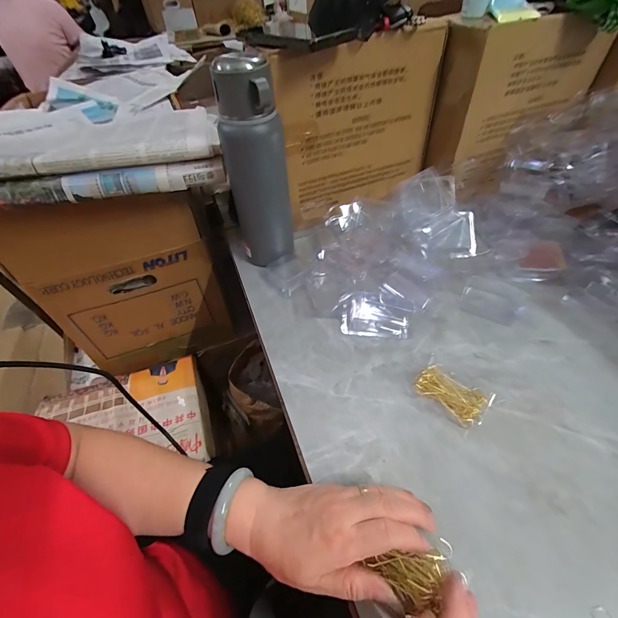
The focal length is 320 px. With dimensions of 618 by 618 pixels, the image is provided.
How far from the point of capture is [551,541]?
27.3cm

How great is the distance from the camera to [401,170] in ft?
2.010

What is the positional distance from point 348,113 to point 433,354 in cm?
38.7

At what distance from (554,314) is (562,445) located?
191mm

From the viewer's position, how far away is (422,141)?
1.910 ft

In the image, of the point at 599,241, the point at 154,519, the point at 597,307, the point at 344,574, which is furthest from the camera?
the point at 599,241

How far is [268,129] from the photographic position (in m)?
0.404

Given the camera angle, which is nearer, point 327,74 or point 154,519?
point 154,519

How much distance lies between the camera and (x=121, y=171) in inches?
17.22

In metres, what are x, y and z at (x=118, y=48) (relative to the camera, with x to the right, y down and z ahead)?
(-0.753, -1.029, 1.274)

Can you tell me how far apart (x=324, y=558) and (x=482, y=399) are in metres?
0.232

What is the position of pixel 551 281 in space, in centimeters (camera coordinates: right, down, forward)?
(35.6, -4.1, 47.2)

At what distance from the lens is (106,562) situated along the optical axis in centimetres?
20.5

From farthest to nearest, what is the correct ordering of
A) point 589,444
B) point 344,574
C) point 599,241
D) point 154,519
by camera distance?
point 599,241 > point 589,444 > point 154,519 > point 344,574

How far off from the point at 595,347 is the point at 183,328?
29.67 inches

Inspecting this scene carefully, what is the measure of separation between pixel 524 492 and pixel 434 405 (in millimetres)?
105

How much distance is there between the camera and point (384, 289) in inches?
18.23

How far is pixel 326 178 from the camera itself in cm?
56.4

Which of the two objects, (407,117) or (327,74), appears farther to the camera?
(407,117)

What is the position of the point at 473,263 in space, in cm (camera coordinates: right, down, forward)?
(25.1, -7.0, 49.2)

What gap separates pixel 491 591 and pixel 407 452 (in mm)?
116

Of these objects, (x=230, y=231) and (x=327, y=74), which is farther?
(x=230, y=231)

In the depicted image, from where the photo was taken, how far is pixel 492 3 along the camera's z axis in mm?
493
